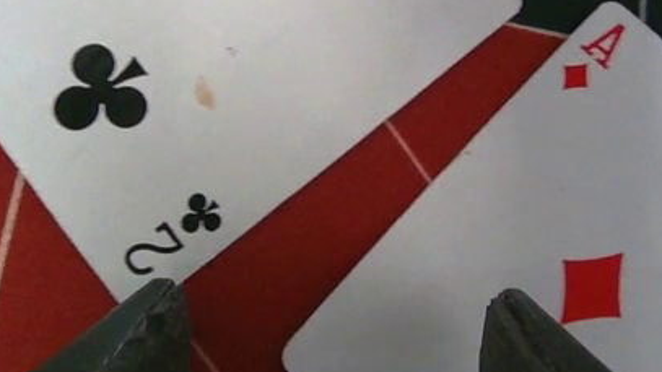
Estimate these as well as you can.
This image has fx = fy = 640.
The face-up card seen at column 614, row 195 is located 5.1 centimeters from the end effector's fingertips.
